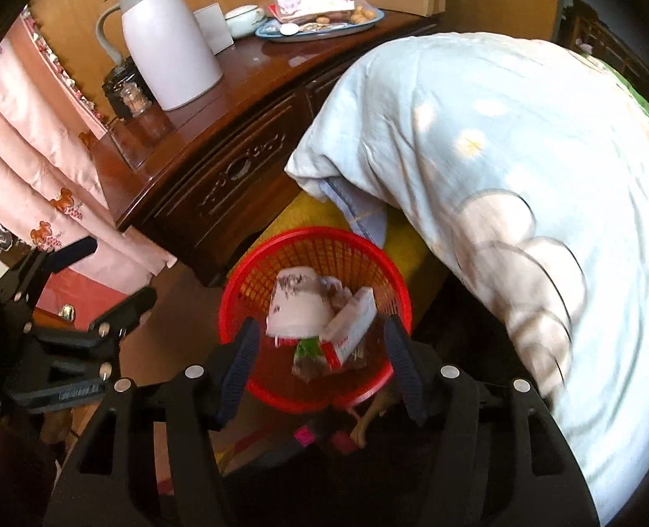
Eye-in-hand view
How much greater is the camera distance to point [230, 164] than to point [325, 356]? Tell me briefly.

Point [230, 164] is farther by 8.3cm.

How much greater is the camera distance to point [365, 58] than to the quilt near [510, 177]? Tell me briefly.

Point [365, 58] is farther by 7.1cm.

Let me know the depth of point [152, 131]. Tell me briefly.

Roughly 34.5cm from the viewpoint.

